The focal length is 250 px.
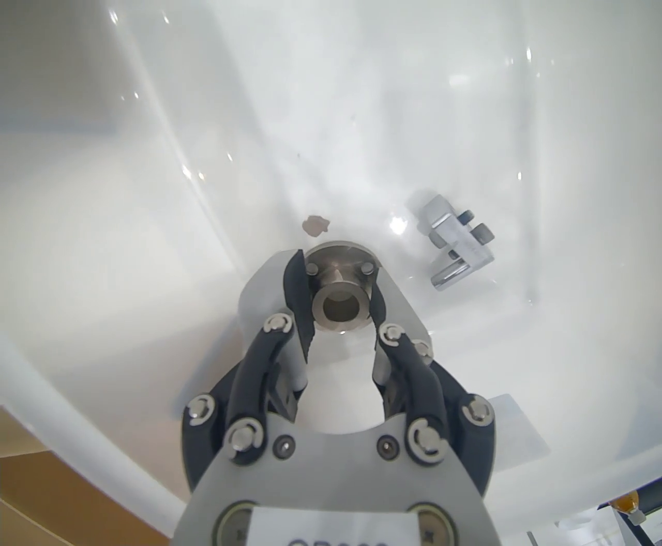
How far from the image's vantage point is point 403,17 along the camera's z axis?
0.10 metres

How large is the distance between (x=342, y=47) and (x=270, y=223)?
3.41 inches

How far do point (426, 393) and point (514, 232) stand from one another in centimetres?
12.4

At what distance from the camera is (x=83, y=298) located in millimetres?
145

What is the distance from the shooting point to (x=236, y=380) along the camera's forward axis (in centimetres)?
7.6

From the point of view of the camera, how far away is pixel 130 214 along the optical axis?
4.98 inches

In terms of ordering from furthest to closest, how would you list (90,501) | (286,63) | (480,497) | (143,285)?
(90,501) > (143,285) > (286,63) > (480,497)

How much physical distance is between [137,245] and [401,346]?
145 millimetres

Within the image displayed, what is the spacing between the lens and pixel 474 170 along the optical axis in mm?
128

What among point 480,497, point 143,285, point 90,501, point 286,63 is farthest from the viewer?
point 90,501

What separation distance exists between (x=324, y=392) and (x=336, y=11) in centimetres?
22.1

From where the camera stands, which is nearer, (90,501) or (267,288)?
(267,288)

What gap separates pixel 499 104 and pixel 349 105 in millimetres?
75

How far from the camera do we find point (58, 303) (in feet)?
0.48

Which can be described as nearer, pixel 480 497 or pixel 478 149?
pixel 480 497

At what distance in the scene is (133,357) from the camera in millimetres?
166

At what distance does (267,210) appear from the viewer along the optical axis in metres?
0.13

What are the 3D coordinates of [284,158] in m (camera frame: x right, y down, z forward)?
(-0.020, -0.057, 0.122)

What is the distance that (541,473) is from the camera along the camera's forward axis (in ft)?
0.89

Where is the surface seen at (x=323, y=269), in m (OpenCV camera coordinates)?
(-0.001, -0.002, 0.132)

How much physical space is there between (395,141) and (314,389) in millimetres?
169

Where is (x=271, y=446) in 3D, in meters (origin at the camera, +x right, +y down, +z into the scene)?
(-0.014, 0.043, 0.061)

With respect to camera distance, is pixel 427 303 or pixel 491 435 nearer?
pixel 491 435
